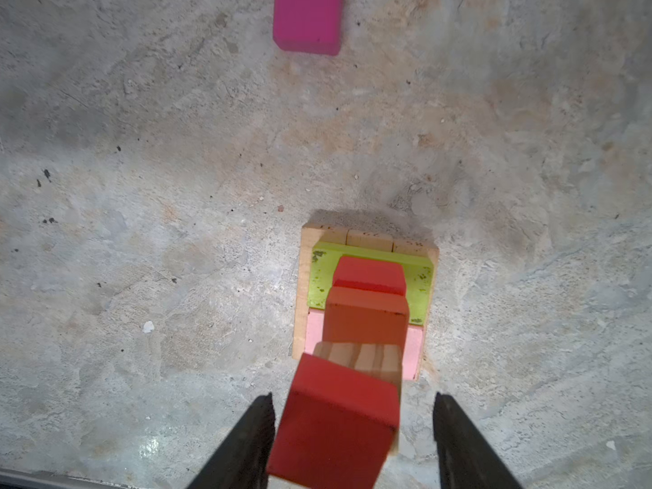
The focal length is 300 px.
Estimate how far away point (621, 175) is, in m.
0.16
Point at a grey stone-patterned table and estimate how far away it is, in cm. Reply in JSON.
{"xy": [124, 184], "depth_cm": 17.9}
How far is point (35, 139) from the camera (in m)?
0.18
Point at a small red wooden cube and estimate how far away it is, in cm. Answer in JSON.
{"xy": [337, 427], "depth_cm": 8.0}
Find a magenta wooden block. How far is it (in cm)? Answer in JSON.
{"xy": [308, 9], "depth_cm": 13.9}
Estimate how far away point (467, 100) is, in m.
0.16
